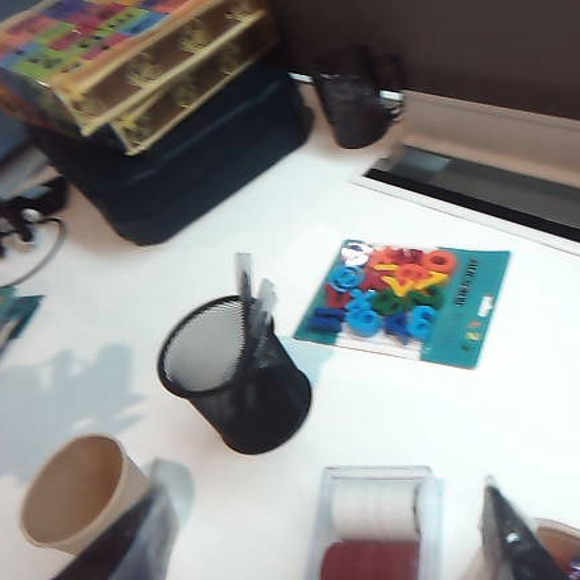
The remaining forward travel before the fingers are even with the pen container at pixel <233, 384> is 24.5 cm.
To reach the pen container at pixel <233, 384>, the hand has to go left.
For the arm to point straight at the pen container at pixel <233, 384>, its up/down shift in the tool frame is 20.7 cm down.
